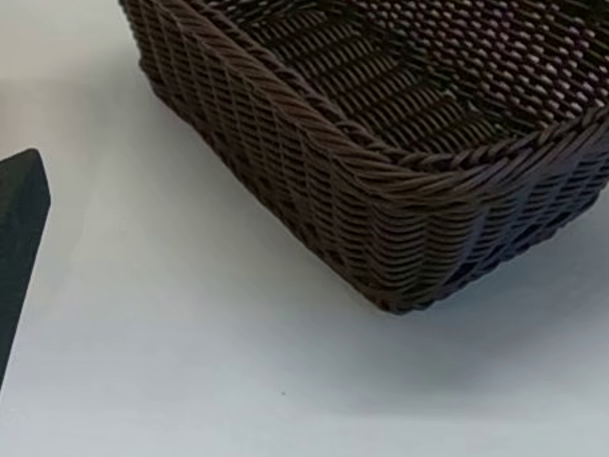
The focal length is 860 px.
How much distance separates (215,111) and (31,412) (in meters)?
0.17

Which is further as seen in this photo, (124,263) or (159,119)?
(159,119)

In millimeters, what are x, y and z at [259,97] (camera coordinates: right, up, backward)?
(-19, 53, -349)

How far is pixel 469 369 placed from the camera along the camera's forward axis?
0.35m

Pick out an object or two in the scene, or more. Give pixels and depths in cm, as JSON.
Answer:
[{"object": "dark brown basket", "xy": [403, 56], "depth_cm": 52.9}]

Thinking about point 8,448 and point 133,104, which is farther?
point 133,104

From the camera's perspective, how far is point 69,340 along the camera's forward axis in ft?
1.17

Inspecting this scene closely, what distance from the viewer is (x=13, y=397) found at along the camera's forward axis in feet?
1.09

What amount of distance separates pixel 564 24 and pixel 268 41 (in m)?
0.18

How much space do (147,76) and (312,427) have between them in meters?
0.25

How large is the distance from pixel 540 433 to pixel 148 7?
0.27m

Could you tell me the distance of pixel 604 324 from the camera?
0.37m

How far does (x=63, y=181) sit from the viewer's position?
43.9 cm

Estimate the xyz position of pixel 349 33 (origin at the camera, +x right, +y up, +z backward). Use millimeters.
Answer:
(29, 125, -548)

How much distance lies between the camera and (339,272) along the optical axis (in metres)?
0.39

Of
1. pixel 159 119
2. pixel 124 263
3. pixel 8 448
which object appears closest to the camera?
pixel 8 448

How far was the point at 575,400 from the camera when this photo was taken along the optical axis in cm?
33.7

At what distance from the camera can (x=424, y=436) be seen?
32.3cm
